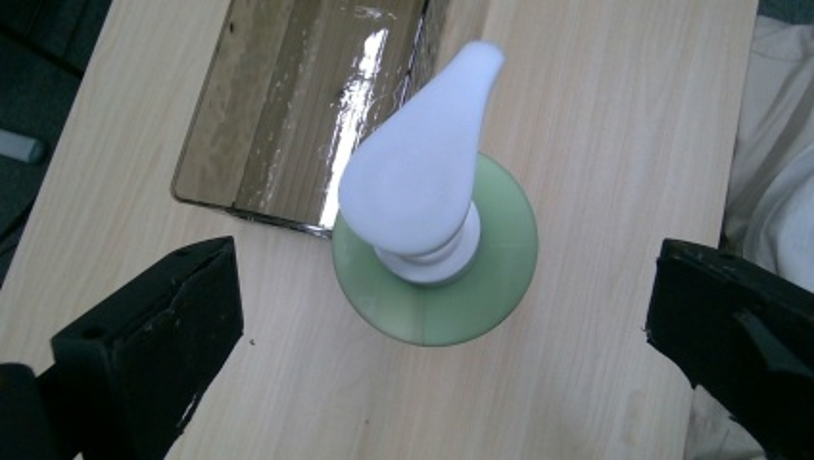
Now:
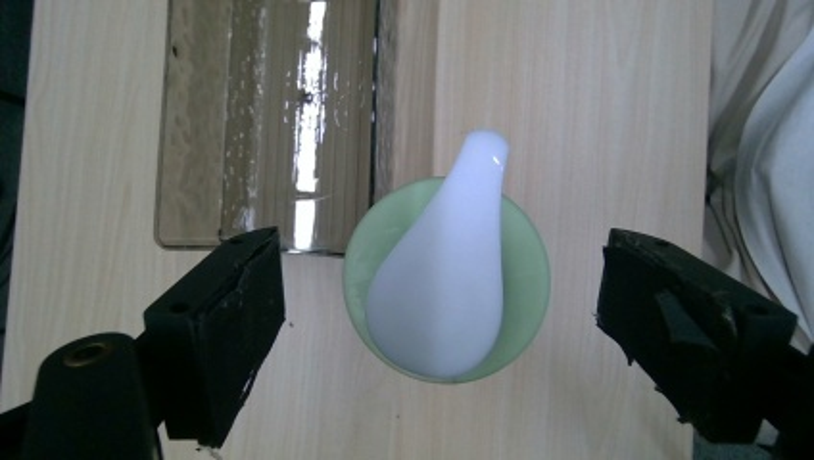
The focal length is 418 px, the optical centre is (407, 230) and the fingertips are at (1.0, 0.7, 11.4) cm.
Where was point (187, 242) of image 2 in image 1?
[201, 201]
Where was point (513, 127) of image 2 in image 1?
[533, 155]
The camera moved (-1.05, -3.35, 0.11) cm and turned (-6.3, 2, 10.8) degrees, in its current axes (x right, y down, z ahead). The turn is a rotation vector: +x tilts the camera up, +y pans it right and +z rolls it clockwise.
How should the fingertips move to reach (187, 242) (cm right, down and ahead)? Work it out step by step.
Same point in image 1: (201, 201)
Lens distortion: small
Without the rotation = (201, 201) rotated by (6.3, -2, -10.8) degrees = (174, 195)
Disparity in y = 195 - 242 = -47 px
Pixels from centre = 195 - 230 = -35 px
Depth = (focal length · move down - pixels from centre · move ahead) / disparity = (418 · (-3.35) - (-35) · 0.11) / (-47) = (-1400.3 - (-3.85)) / (-47) = -1396.45 / (-47) = 29.7 cm
Right of the camera = (x - centre x) · depth / focal length = (187 - 407) · 29.7 / 418 = -15.6 cm
Down from the camera = (y - centre y) · depth / focal length = (242 - 230) · 29.7 / 418 = 0.9 cm
Offset = (right, down, depth) - fingertips = (-15.6, 0.9, 29.7) - (1.0, 0.7, 11.4) = (-16.6, 0.2, 18.3) cm
Between the fingers? no
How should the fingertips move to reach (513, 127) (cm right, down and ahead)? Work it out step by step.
Same point in image 1: (533, 155)
Lens distortion: small
Without the rotation = (533, 155) rotated by (6.3, -2, -10.8) degrees = (500, 86)
Disparity in y = 86 - 127 = -41 px
Pixels from centre = 86 - 230 = -144 px
Depth = (focal length · move down - pixels from centre · move ahead) / disparity = (418 · (-3.35) - (-144) · 0.11) / (-41) = (-1400.3 - (-15.84)) / (-41) = -1384.46 / (-41) = 33.8 cm
Right of the camera = (x - centre x) · depth / focal length = (513 - 407) · 33.8 / 418 = 8.6 cm
Down from the camera = (y - centre y) · depth / focal length = (127 - 230) · 33.8 / 418 = -8.3 cm
Offset = (right, down, depth) - fingertips = (8.6, -8.3, 33.8) - (1.0, 0.7, 11.4) = (7.6, -9.0, 22.4) cm
Between the fingers? no
